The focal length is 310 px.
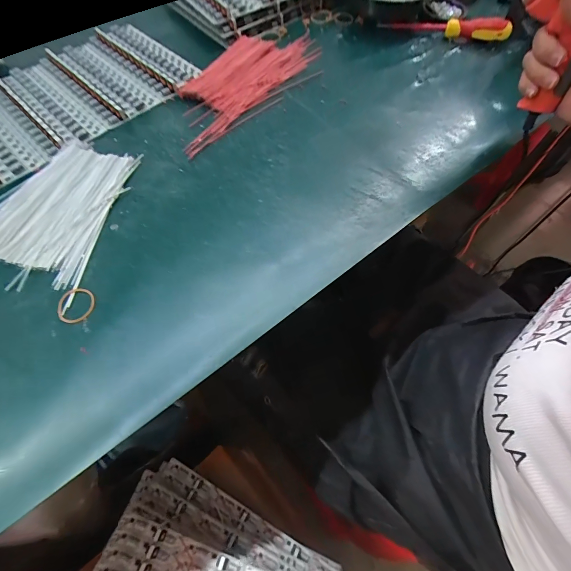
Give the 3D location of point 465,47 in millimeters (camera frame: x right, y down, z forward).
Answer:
(243, -322, 424)

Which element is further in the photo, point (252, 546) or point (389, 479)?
point (252, 546)

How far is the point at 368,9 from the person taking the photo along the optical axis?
432 mm

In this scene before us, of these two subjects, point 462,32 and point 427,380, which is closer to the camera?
point 427,380

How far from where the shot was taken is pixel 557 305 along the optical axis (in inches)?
9.14

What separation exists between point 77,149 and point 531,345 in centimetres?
46.8

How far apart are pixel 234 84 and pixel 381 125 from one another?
0.606 feet

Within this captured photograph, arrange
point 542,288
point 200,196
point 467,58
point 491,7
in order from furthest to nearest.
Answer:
point 542,288 > point 491,7 > point 467,58 > point 200,196

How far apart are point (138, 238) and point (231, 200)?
3.85 inches

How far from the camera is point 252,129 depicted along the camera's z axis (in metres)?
0.36

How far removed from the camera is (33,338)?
25.2cm

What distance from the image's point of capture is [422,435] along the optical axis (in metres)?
0.31

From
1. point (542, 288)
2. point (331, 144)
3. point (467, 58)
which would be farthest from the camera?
point (542, 288)

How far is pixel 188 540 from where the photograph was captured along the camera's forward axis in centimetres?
34.3

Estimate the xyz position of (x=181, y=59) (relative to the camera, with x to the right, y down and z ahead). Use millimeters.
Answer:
(-156, -339, 470)

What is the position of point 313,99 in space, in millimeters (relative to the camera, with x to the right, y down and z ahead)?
(35, -228, 386)

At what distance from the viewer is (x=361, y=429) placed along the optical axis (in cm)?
38.7

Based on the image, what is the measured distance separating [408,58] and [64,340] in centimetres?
51.0

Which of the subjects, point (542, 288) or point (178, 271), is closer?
point (178, 271)

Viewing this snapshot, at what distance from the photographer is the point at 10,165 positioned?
0.34 m

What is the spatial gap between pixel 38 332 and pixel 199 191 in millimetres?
190

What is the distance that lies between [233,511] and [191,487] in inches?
2.51

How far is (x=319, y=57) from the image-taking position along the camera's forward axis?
1.330 feet
